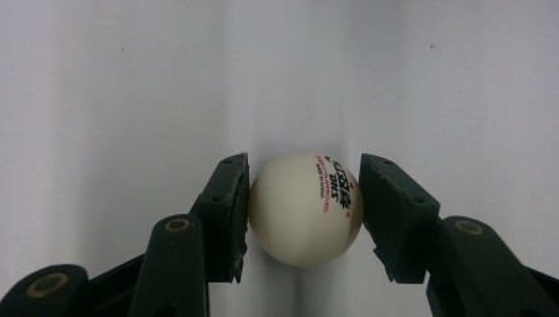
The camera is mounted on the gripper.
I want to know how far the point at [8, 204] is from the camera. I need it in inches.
about 5.0 in
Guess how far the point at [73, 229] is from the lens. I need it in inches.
about 5.0 in
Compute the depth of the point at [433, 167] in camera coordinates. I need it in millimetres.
about 125 mm
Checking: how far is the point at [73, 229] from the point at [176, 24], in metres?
about 0.103 m
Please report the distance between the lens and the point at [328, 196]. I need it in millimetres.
about 77 mm
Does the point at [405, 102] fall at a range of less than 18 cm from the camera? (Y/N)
Y
